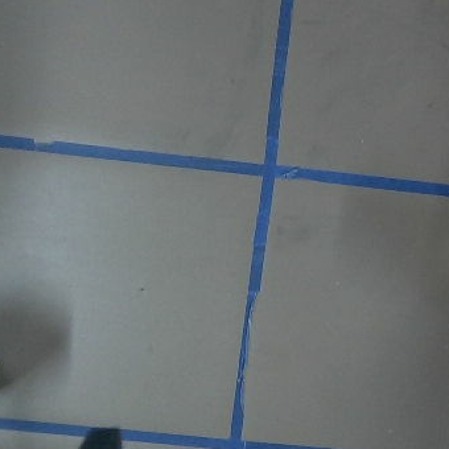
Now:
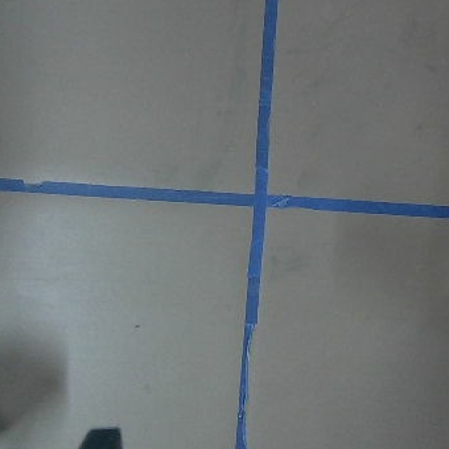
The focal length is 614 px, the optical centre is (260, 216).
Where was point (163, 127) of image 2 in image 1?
[176, 93]
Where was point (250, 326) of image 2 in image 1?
[253, 294]
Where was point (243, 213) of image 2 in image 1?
[252, 182]
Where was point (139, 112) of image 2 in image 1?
[152, 77]
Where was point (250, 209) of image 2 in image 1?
[259, 178]
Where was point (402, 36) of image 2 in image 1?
[418, 13]
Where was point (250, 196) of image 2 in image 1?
[259, 165]
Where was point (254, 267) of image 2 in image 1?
[260, 236]
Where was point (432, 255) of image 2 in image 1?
[434, 232]
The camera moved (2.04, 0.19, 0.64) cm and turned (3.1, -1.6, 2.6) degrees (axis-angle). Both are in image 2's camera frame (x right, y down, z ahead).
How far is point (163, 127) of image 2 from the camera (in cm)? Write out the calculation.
In image 1: (176, 93)
Lens distortion: small
Corrected for the turn = (176, 93) rotated by (-3.1, 1.6, -2.6) degrees = (189, 131)
Shift in x = 189 − 163 = 26 px
Pixels from centre = 189 − 260 = -71 px
Depth = (focal length × move right − pixels from centre × move ahead) ÷ shift = (614 × 2.04 − (-71) × 0.64) ÷ 26 = (1252.56 − (-45.44)) ÷ 26 = 1298 ÷ 26 = 49.9 cm
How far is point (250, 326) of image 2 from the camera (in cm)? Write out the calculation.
In image 1: (253, 294)
Lens distortion: small
Corrected for the turn = (253, 294) rotated by (-3.1, 1.6, -2.6) degrees = (274, 328)
Shift in x = 274 − 250 = 24 px
Pixels from centre = 274 − 260 = 14 px
Depth = (focal length × move right − pixels from centre × move ahead) ÷ shift = (614 × 2.04 − 14 × 0.64) ÷ 24 = (1252.56 − 8.96) ÷ 24 = 1243.6 ÷ 24 = 51.8 cm
